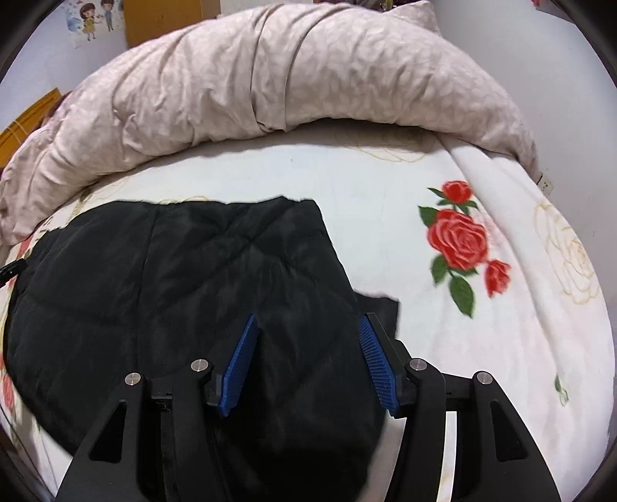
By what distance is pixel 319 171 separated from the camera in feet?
1.09

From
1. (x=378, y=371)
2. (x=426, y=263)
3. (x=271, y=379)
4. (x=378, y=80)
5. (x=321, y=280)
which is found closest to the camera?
(x=378, y=371)

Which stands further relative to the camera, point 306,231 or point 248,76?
point 248,76

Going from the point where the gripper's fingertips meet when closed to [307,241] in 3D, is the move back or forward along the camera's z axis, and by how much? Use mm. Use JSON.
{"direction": "forward", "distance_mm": 23}

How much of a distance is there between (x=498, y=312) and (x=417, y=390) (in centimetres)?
21.3

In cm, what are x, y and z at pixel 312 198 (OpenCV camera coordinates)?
(0.7, -7.8, 29.9)

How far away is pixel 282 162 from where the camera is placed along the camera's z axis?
349 mm

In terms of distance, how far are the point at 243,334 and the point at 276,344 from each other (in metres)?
0.03

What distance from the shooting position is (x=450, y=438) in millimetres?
132

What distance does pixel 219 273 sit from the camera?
0.14 m

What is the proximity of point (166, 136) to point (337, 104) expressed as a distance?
0.31m

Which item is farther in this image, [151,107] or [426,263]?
[151,107]

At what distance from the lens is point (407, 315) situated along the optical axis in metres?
0.20

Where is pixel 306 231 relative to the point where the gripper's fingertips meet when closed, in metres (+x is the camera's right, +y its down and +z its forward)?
(-0.001, -0.055, 0.027)

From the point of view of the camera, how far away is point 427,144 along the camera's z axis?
1.164 feet

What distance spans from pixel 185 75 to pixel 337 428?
1.683 ft

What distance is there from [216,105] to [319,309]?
0.37 m

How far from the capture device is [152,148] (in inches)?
14.08

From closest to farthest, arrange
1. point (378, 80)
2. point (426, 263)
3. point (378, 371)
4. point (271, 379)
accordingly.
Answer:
point (378, 371)
point (271, 379)
point (426, 263)
point (378, 80)

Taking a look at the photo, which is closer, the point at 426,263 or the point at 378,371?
the point at 378,371

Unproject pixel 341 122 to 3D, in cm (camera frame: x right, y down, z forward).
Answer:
(6.8, -27.1, 41.6)

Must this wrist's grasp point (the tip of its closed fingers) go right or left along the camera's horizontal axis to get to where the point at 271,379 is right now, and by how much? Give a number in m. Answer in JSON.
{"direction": "left", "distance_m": 0.019}

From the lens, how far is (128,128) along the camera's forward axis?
315 millimetres

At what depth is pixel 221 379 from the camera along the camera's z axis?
0.07m

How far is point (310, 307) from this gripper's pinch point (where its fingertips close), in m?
0.009

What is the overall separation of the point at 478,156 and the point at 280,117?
0.34 m

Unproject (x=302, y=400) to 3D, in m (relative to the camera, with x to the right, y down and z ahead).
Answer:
(-0.002, 0.071, 0.104)
